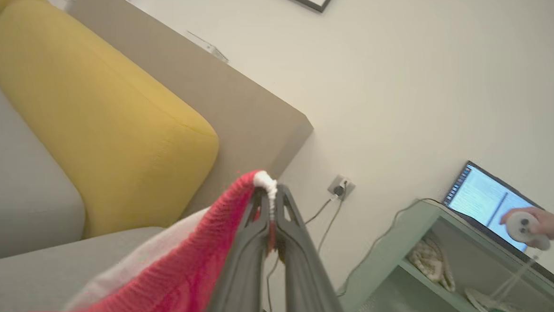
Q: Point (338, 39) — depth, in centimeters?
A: 110.7 cm
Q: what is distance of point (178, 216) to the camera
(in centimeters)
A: 89.1 cm
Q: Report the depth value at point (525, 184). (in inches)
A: 33.1 in
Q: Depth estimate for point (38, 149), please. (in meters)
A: 0.650 m
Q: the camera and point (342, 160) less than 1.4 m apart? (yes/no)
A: Yes
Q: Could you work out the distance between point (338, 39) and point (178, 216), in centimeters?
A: 105.3 cm
